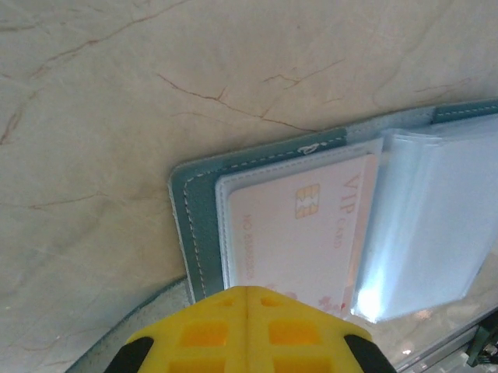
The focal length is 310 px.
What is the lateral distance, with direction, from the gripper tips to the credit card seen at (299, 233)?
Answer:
Right: 18 mm
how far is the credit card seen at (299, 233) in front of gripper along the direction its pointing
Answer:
17 mm
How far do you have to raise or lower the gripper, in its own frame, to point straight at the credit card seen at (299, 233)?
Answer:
Up: 14 mm
